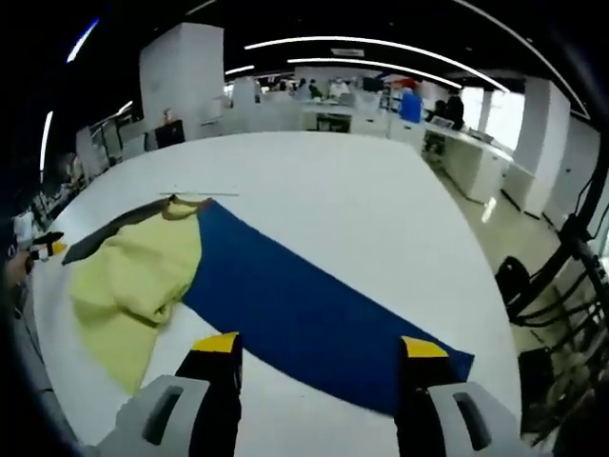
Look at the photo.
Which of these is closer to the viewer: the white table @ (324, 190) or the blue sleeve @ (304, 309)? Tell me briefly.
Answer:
The blue sleeve sits closer.
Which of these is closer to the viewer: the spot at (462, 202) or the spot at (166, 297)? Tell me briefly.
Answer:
The spot at (166, 297) sits closer.
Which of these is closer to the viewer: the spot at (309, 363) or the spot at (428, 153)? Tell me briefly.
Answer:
The spot at (309, 363) sits closer.
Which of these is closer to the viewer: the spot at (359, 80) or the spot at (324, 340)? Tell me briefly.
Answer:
The spot at (324, 340) sits closer.
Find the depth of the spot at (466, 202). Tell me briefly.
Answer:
Maybe 198.1 cm.
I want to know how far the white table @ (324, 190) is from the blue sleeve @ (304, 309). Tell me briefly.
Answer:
Around 25.2 cm.
